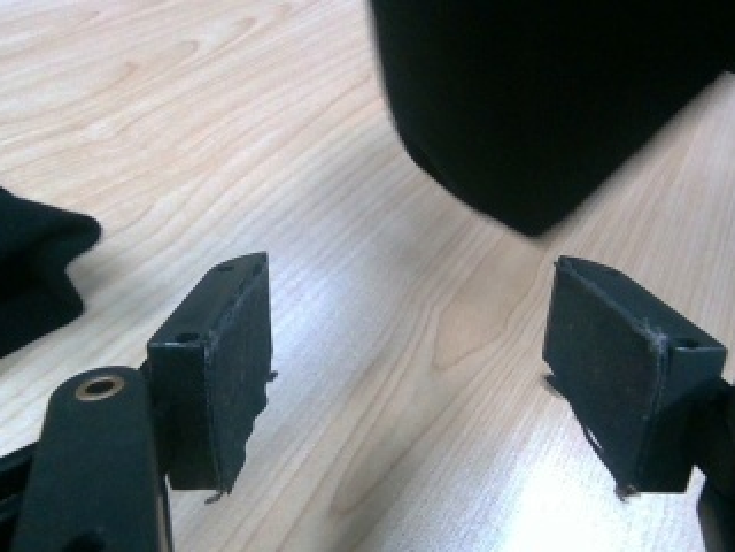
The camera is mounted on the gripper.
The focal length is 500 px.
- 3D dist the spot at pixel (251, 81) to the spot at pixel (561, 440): 23.4 cm
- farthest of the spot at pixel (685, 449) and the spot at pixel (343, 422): The spot at pixel (343, 422)
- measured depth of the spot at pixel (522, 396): 17.1 cm
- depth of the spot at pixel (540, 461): 15.7 cm
